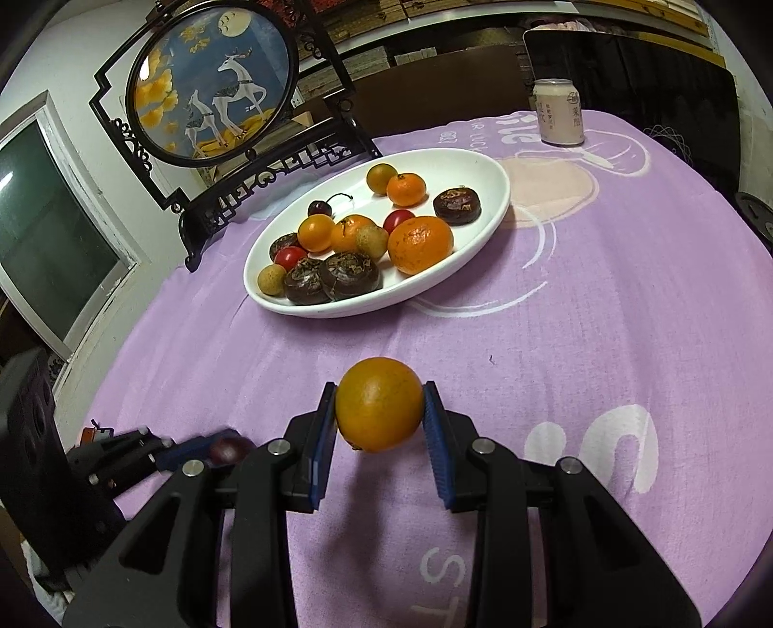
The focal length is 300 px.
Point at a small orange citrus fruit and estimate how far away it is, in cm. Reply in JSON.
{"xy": [379, 404], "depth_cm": 9.8}
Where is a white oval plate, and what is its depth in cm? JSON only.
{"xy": [488, 169], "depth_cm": 23.8}
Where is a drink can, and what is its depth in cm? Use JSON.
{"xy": [558, 112], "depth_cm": 25.5}
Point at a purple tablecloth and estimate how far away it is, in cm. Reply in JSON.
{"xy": [604, 314], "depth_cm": 13.6}
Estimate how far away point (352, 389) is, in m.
0.105
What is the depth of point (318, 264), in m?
0.218
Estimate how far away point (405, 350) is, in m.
0.178
